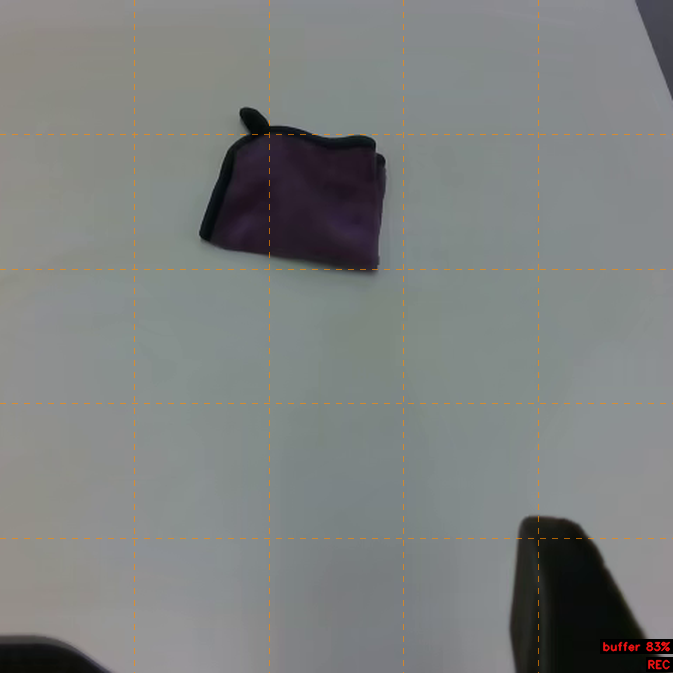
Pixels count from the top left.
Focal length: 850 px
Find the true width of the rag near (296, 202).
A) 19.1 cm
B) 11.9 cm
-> B
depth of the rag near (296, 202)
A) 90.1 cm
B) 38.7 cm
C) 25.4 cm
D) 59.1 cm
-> D
